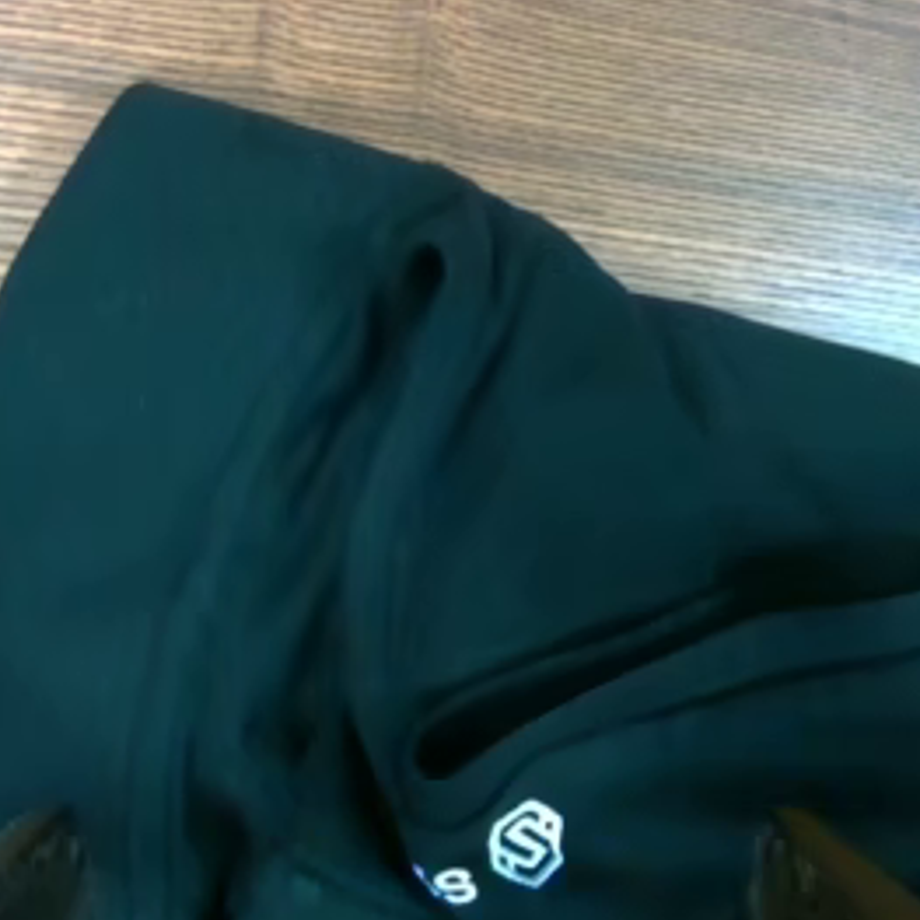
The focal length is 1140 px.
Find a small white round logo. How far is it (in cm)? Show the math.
Position in the image: (526, 844)
Opposite edges: (524, 799), (524, 886)
Size in the image = 886 - 799 = 87 px
Physical size ~ 1.8 cm
Distance = focal length * physical size / size in the image = 1140 * 1.8 / 87 = 23.6 cm
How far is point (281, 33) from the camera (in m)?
0.244
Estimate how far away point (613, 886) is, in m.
0.247
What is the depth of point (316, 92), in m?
0.247
